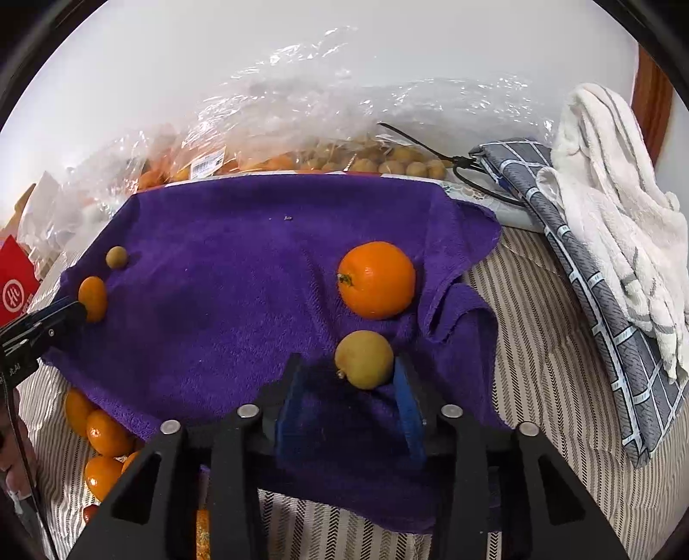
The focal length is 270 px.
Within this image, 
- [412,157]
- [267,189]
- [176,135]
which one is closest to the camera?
[267,189]

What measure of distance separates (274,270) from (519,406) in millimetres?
176

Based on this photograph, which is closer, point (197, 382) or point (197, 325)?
point (197, 382)

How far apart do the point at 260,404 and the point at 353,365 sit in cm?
4.5

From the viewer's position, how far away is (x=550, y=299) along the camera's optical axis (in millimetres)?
161

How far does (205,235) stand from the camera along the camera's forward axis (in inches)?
8.14

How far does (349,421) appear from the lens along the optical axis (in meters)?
0.114

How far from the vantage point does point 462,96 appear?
17.2cm

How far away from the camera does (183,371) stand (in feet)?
0.427

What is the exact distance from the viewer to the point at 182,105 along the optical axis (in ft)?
0.868

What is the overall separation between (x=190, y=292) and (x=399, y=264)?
144mm

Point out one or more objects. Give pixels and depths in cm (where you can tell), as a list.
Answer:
- purple towel (223, 292): 16.7 cm
- white towel (612, 193)
- big mandarin (377, 280): 12.8 cm
- grey checked cloth (593, 301)
- red packet (12, 285)

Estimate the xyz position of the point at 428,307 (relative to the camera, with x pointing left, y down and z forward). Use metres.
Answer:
(-0.040, 0.008, 0.131)

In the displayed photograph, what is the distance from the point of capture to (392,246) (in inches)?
5.29

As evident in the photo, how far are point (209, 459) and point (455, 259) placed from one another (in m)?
0.144

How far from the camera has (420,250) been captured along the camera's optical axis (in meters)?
0.173

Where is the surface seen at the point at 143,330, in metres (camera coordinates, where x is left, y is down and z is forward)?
(0.147, 0.027, 0.147)

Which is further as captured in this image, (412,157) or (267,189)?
(412,157)
